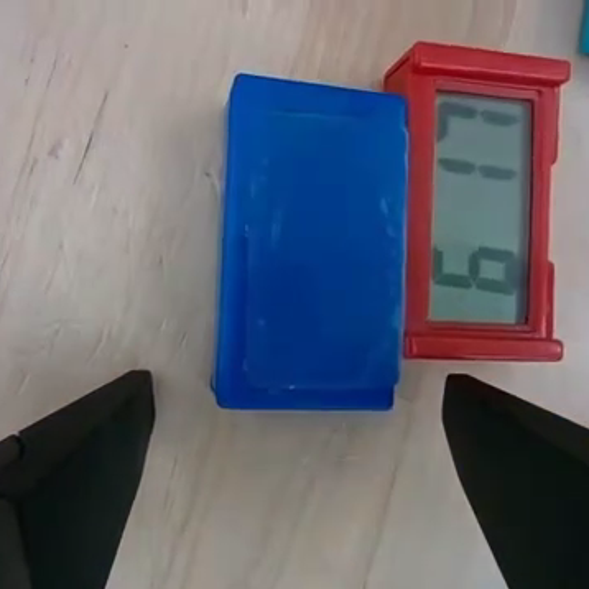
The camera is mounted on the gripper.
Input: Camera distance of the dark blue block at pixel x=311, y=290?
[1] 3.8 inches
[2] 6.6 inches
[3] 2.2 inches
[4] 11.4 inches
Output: 1
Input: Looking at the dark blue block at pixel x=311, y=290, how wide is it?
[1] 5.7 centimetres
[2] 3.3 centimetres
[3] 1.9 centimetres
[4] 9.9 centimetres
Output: 2
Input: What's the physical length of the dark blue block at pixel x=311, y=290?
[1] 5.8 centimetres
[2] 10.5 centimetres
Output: 1
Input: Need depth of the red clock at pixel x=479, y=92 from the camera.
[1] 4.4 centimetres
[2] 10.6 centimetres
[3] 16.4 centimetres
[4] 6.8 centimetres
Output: 2
